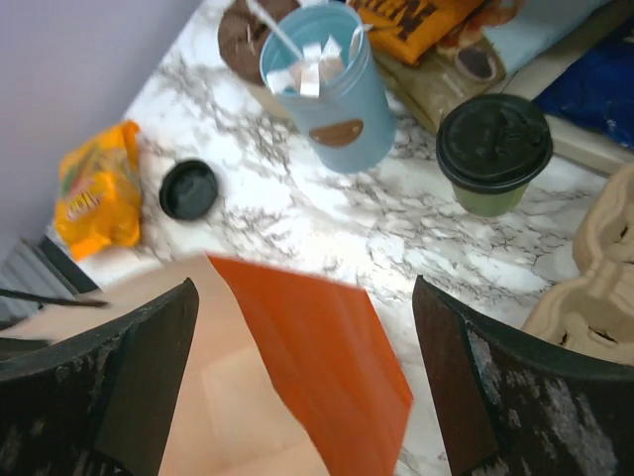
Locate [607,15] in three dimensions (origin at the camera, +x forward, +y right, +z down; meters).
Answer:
(0.387, 0.289, -0.225)

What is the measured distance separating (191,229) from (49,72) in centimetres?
34.4

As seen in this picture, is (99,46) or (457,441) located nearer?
(457,441)

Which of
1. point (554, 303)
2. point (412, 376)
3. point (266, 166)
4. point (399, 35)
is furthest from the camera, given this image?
point (266, 166)

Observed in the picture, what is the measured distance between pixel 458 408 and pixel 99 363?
0.089 meters

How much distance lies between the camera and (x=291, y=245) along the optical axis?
1.588 feet

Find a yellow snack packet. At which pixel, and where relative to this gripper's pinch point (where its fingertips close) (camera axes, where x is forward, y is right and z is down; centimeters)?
[93,193], offset (38.0, -30.4, -8.3)

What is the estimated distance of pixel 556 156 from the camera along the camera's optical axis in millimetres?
403

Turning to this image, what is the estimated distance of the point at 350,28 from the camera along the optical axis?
0.375 m

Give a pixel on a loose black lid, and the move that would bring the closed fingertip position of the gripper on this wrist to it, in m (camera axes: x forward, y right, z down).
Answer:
[188, 188], offset (0.414, -0.184, -0.094)

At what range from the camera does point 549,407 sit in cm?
6.2

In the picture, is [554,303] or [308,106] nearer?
[554,303]

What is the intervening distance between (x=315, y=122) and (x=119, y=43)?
48.3 centimetres

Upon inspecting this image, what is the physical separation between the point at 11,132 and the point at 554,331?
0.755 m

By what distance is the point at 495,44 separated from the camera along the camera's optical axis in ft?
1.276

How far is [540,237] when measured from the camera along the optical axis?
0.386m

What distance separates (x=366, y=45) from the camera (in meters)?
0.347

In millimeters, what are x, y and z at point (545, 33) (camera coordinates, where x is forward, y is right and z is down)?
(374, 220, -201)

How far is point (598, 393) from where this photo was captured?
0.051 metres
